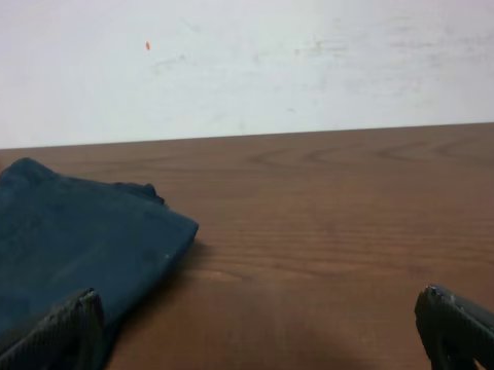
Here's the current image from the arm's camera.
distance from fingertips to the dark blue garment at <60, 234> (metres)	0.260
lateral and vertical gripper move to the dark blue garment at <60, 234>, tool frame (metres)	0.174 to the left / 0.093 down
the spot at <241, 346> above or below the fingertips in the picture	below
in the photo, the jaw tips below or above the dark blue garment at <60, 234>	below
